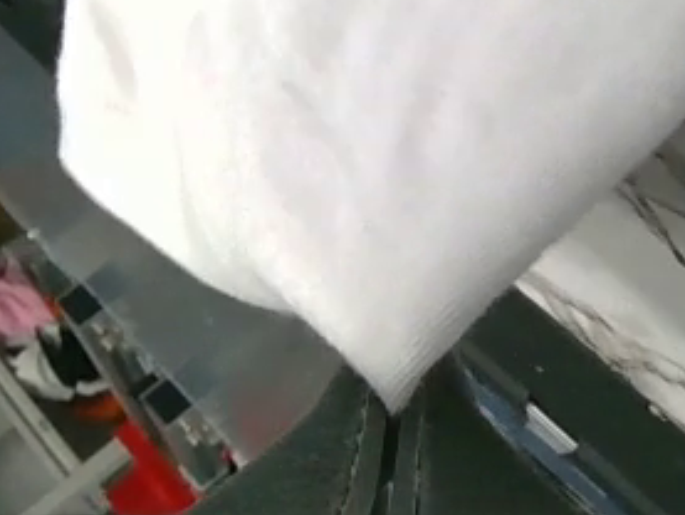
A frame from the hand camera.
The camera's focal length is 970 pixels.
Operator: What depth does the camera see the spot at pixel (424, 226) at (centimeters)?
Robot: 12.6
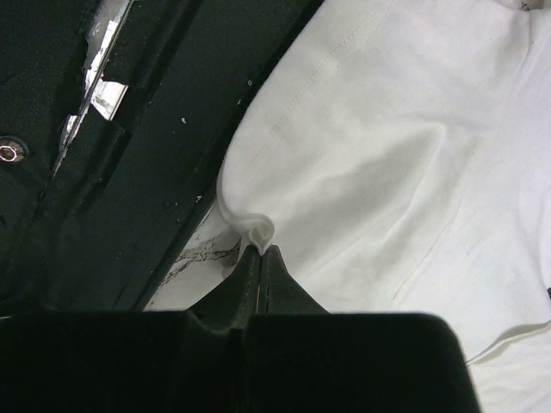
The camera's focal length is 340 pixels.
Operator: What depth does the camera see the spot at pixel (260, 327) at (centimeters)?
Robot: 3.5
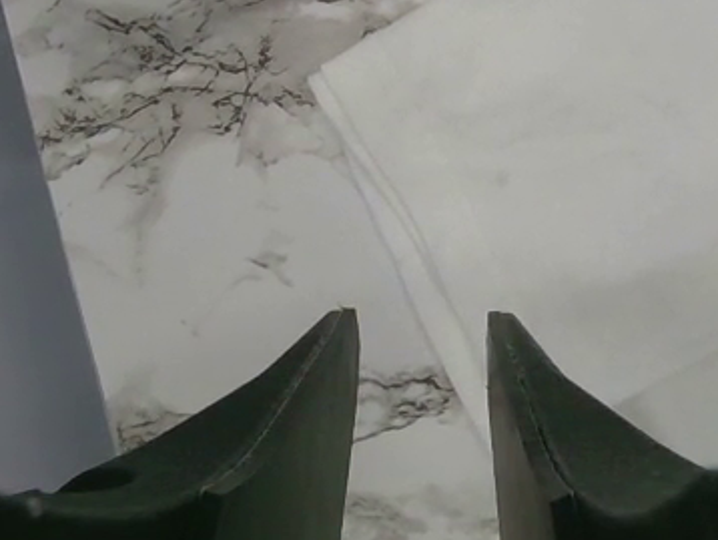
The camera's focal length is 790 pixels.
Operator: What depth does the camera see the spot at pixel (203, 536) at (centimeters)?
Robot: 6.4
